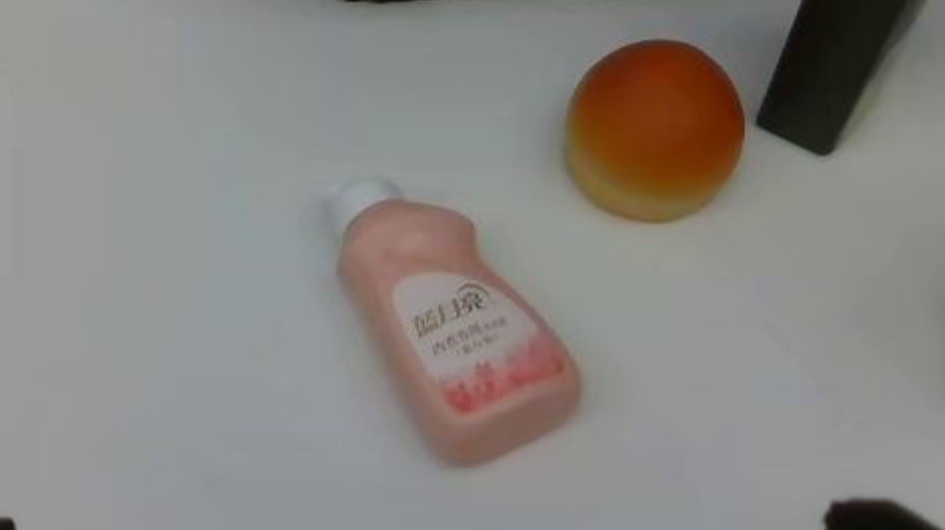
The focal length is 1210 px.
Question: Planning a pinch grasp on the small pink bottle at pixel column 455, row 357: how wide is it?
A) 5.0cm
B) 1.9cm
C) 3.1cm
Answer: A) 5.0cm

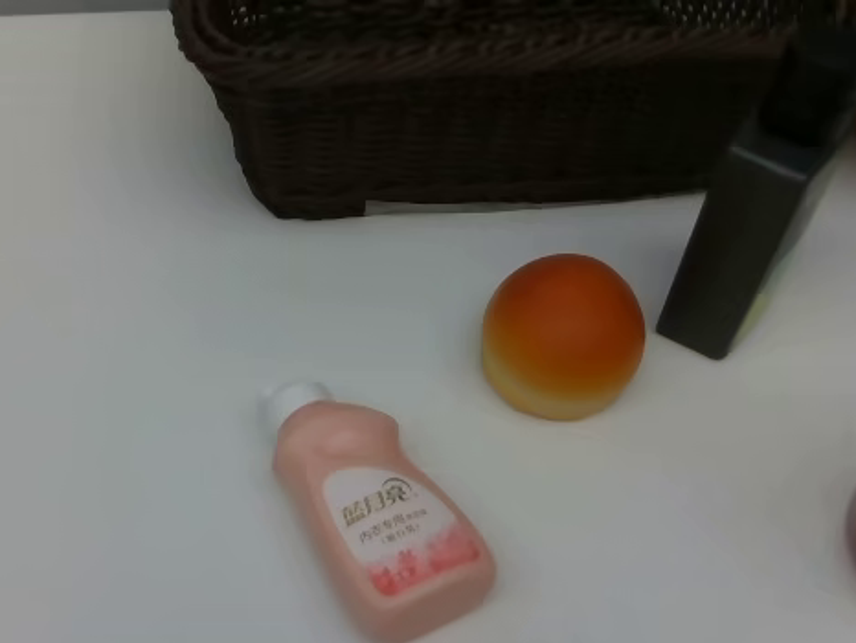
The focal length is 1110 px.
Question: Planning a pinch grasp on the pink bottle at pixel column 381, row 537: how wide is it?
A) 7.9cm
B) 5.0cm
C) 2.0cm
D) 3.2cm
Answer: B) 5.0cm

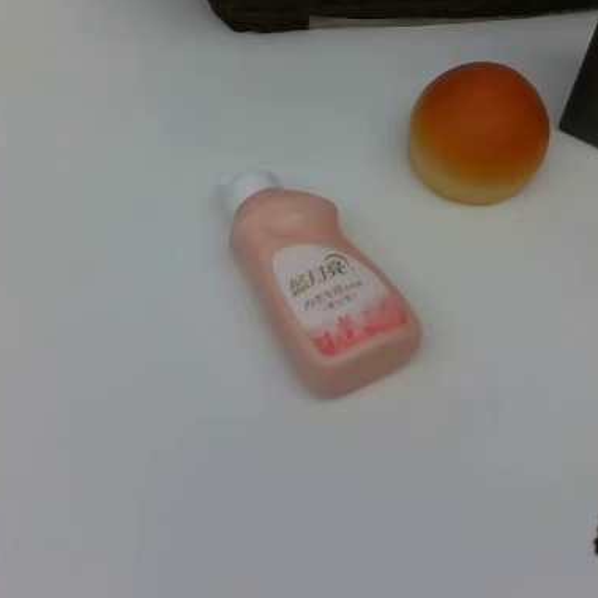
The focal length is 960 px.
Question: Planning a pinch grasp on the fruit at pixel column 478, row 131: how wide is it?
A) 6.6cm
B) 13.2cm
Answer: A) 6.6cm

